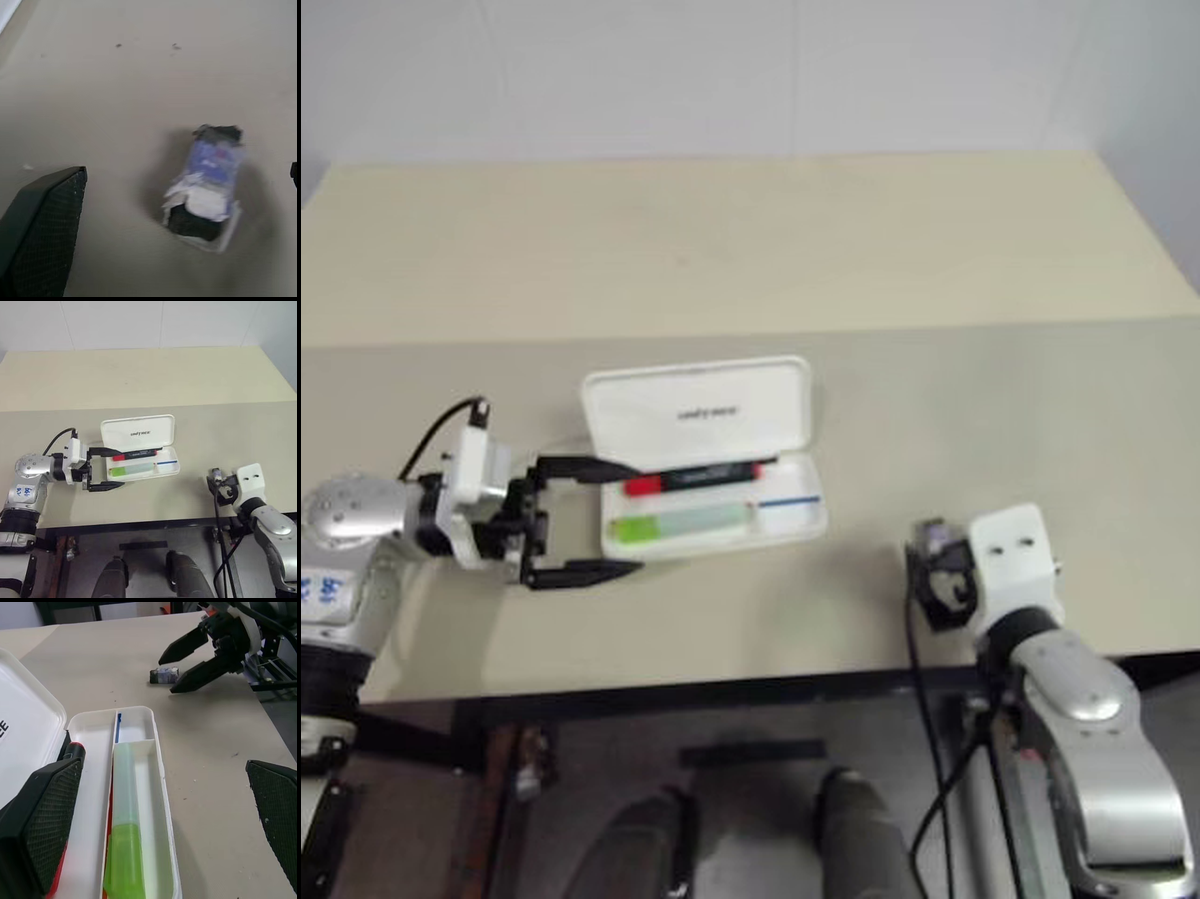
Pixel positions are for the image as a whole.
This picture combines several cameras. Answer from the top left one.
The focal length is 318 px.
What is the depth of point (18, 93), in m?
0.123
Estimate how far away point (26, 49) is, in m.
0.137
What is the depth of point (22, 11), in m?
0.150
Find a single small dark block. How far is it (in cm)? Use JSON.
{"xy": [204, 185], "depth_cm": 9.1}
